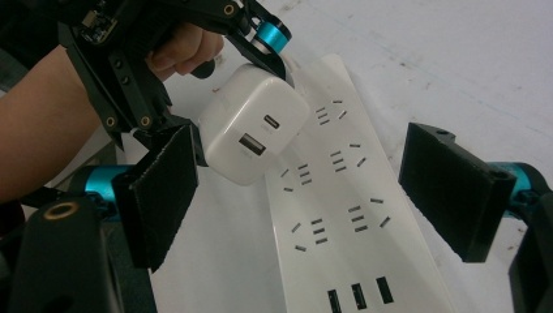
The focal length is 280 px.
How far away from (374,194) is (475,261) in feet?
0.31

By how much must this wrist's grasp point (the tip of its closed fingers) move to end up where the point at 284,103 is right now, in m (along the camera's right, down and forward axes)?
(-0.005, -0.028, 0.006)

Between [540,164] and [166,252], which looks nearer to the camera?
[166,252]

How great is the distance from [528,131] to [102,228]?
0.23 metres

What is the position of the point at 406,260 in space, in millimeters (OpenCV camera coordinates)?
(69, 55, 150)

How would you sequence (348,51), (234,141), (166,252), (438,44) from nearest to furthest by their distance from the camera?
(166,252) < (234,141) < (438,44) < (348,51)

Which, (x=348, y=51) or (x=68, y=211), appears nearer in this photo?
(x=68, y=211)

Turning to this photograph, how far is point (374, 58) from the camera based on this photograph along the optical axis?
0.26 m

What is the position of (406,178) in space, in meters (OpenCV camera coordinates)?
(0.050, 0.008, 0.109)

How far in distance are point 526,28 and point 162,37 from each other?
0.863 ft

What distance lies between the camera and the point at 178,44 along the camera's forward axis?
18.5 cm

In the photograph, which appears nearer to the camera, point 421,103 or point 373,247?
point 373,247

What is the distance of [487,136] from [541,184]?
0.13 m

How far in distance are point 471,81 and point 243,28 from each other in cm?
17.5

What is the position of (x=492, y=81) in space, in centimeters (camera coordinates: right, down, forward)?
(15.6, -5.4, 20.3)

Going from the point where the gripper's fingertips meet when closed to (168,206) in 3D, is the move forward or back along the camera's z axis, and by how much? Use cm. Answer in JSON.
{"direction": "back", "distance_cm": 2.7}

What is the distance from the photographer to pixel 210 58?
0.705ft

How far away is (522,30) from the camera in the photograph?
21.1 centimetres

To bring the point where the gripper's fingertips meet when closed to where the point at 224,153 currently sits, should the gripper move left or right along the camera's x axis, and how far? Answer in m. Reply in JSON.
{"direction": "left", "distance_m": 0.030}

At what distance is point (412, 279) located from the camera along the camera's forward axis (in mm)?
144

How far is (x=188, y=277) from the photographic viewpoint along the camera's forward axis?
23.9cm

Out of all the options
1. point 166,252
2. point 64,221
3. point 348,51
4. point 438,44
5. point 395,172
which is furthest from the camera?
point 348,51

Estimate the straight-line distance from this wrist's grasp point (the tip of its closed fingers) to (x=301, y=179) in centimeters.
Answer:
8.9

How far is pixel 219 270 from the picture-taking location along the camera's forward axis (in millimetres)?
229

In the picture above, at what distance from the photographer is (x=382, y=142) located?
21.8 centimetres

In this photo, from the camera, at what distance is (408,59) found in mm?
244

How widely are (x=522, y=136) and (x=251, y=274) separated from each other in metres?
0.21
